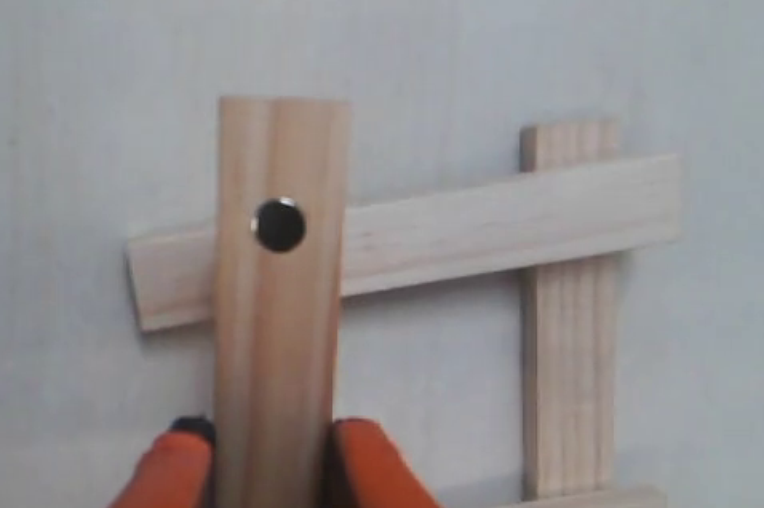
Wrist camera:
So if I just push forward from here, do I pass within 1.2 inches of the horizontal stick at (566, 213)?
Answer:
no
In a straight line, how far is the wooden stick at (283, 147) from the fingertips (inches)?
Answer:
I'd put it at 2.1 inches.
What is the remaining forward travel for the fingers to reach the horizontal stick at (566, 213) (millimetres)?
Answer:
Around 54 millimetres to go.
